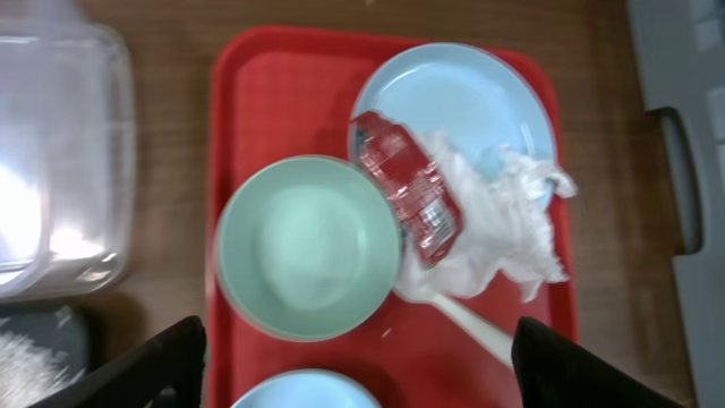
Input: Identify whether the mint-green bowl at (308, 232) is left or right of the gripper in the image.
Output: left
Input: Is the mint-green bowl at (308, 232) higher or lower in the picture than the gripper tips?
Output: higher
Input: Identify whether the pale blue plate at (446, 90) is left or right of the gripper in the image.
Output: right
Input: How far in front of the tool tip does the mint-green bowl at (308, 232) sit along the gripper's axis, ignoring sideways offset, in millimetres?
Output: 175 mm
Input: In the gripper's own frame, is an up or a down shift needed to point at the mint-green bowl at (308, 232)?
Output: down
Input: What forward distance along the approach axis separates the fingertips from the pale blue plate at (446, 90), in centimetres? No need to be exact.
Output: 27 cm
